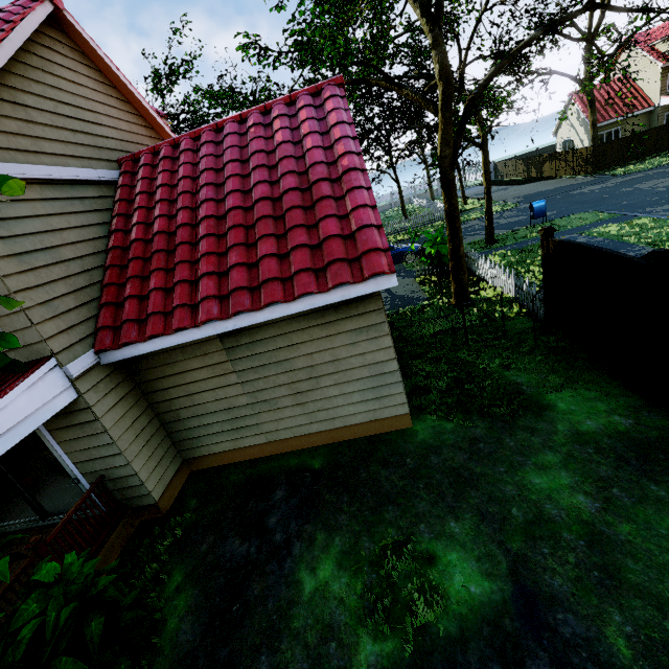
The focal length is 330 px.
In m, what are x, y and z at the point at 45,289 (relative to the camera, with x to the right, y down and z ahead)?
(-4.52, -0.71, 5.23)

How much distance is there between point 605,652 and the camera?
3.10 metres

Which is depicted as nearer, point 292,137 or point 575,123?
point 292,137

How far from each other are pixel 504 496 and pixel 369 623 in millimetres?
2475

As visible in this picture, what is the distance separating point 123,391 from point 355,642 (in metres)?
5.38

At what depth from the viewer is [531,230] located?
57.3 feet

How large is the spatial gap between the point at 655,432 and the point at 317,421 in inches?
213

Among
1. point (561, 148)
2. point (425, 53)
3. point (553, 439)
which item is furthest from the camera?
point (561, 148)

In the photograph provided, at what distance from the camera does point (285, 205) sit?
5.84 meters

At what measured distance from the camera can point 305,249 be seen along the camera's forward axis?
5.41 m

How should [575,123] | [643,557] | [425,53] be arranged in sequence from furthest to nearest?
[575,123] > [425,53] > [643,557]

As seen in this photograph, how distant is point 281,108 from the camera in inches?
272

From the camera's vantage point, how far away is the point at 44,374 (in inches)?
194

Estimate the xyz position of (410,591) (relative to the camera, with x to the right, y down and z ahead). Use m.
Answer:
(0.93, 3.14, 4.09)

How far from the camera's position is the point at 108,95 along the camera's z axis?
25.8 ft

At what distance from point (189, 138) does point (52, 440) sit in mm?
6547

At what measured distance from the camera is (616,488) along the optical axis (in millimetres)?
4391

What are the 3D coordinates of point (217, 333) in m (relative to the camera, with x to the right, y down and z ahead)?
(-2.11, -0.01, 6.05)

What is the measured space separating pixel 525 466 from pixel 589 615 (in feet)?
6.31

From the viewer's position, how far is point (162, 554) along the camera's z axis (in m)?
5.60

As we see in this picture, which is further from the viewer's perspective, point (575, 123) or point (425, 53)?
point (575, 123)

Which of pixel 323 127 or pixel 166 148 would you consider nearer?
pixel 323 127

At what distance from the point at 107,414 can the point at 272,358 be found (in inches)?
116
